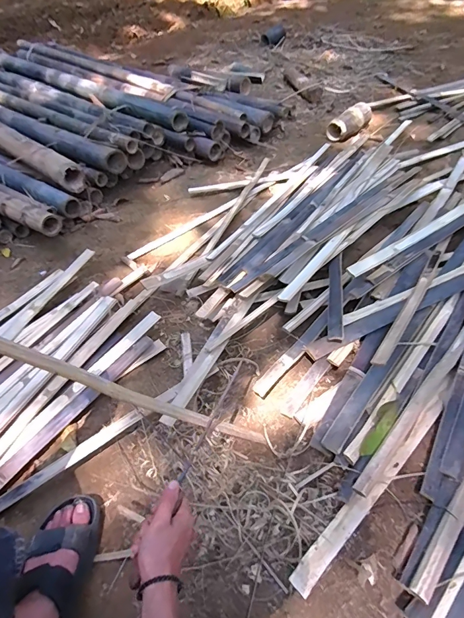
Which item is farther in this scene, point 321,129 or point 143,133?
point 321,129

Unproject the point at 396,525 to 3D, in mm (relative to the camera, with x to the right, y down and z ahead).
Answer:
(271, 357, 625)

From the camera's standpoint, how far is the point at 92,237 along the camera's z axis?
1.337 metres

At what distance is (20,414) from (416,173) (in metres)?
1.451

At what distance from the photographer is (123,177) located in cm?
156.3

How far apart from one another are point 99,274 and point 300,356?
718 millimetres

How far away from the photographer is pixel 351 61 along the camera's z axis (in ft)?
7.688

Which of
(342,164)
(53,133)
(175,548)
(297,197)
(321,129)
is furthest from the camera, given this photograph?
(321,129)

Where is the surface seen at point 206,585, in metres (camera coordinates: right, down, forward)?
(-0.041, 0.449, 0.614)

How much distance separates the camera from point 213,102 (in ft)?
5.828

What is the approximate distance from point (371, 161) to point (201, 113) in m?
0.772

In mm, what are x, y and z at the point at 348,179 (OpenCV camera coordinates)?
(408, -452, 1325)

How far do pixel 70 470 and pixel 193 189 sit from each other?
1080 mm

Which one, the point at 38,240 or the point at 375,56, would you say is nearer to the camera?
the point at 38,240

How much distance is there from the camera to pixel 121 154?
1.377 metres

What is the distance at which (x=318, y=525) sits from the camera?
622 millimetres

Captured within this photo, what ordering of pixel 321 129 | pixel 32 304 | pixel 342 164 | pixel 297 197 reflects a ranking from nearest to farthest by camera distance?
1. pixel 32 304
2. pixel 297 197
3. pixel 342 164
4. pixel 321 129

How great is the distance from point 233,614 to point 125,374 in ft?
1.642

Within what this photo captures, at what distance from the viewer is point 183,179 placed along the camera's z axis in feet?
5.012

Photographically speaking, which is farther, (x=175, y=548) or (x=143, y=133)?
(x=143, y=133)

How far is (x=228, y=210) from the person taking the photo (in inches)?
53.01

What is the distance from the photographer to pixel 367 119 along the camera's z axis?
169.4cm

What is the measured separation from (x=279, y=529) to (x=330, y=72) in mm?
2441
